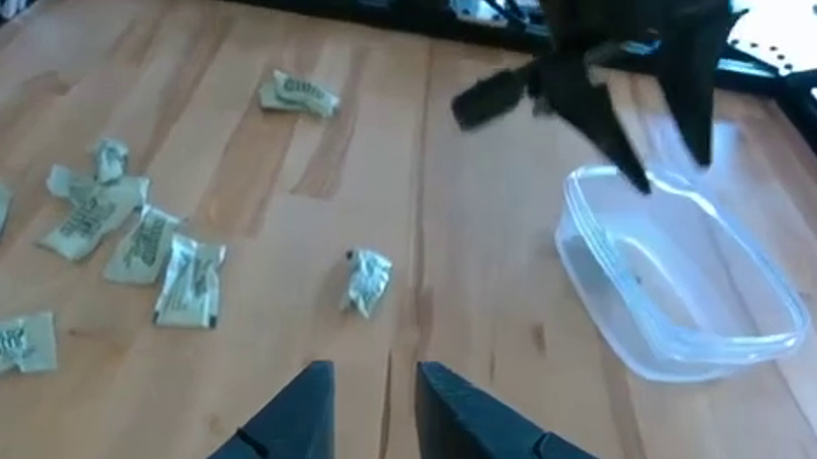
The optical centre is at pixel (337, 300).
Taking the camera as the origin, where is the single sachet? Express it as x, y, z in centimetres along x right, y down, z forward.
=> (2.2, -0.9, 32.5)
